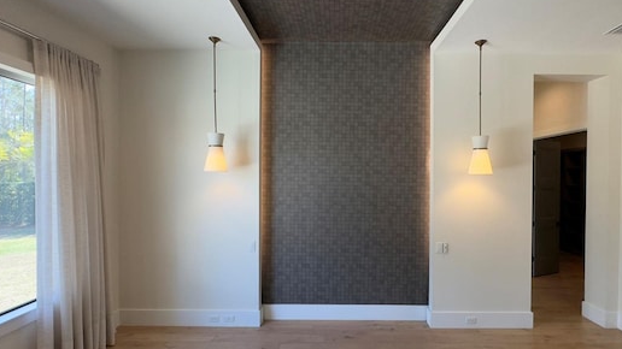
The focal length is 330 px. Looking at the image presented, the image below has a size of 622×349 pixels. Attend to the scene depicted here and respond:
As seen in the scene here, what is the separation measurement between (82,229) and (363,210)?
2385 millimetres

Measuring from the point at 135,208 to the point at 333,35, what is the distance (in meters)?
2.57

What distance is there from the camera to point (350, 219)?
132 inches

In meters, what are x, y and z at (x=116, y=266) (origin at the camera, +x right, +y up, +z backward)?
(-1.89, -0.91, -3.41)

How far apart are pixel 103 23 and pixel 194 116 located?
39.2 inches

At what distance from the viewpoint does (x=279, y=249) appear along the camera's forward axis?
11.2 ft

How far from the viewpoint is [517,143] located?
311 centimetres

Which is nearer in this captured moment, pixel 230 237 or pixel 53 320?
pixel 53 320

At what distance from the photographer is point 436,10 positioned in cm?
265

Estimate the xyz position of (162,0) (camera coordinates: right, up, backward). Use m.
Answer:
(-1.02, 1.21, -2.42)

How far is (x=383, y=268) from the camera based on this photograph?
10.9ft

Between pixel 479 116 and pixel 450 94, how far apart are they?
356mm

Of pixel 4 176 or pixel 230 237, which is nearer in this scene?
pixel 4 176

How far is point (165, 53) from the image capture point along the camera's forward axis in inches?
135

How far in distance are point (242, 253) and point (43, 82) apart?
204 centimetres

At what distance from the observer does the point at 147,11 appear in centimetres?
261

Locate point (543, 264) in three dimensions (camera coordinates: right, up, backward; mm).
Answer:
(3552, -1373, -4753)

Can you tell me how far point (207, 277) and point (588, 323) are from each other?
12.7 ft

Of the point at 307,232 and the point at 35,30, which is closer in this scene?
the point at 35,30

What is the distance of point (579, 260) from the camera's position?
561cm

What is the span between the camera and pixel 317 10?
2.75 meters
